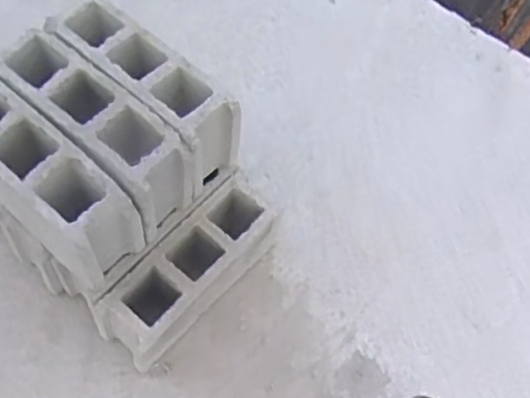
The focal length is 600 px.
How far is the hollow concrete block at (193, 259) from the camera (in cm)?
117.5
